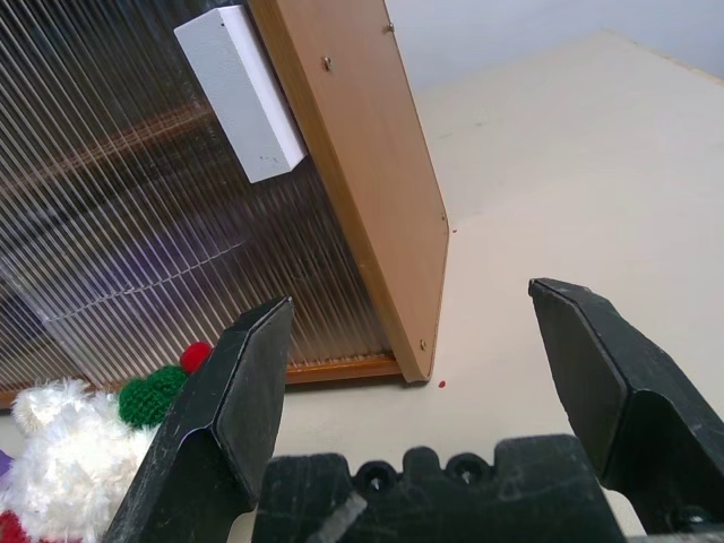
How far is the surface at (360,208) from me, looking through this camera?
0.182 meters
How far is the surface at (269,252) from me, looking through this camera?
0.205 meters
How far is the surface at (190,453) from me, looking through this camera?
0.063 meters
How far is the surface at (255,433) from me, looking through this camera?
0.076 meters
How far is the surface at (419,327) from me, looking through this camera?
0.228 meters
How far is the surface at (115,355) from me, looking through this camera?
0.260 meters
